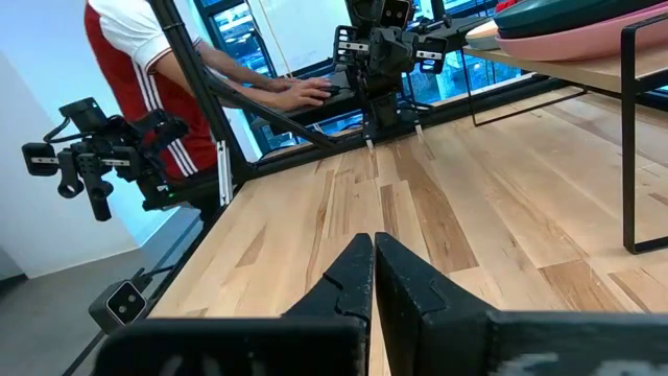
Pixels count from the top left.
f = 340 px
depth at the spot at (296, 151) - 813 millimeters.
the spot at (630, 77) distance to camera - 223 millimeters.
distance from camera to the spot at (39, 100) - 2565 millimeters.
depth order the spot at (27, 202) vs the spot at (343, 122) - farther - The spot at (27, 202).
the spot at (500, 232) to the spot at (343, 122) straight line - 734 millimeters.
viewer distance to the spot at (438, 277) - 73 millimeters.
